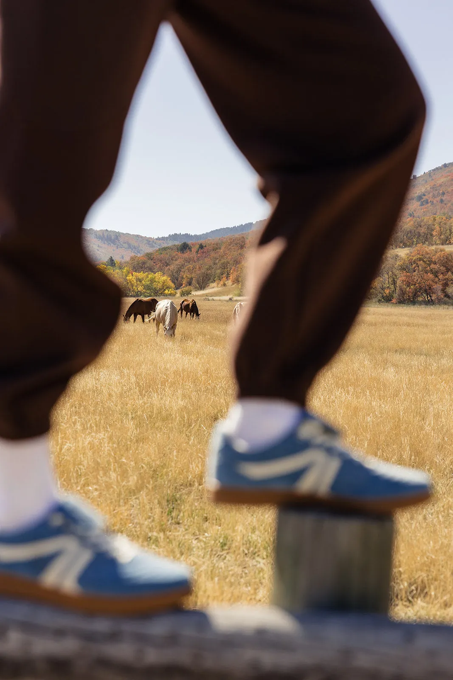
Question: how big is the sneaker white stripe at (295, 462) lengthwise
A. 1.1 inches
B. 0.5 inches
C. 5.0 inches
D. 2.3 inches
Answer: C

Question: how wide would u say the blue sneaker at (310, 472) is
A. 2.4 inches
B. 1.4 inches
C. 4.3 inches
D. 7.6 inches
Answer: C

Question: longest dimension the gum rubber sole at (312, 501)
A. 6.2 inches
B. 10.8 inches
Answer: B

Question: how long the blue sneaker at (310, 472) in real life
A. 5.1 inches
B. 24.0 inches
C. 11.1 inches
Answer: C

